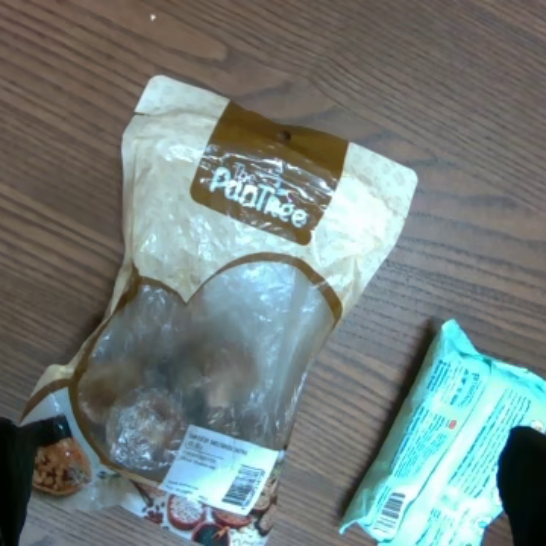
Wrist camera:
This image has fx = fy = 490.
For the snack bag at (x=267, y=205) versus the teal packet in the camera frame, the vertical direction is up.
In this photo, the way the snack bag at (x=267, y=205) must go, left or right, to reach the teal packet is right.
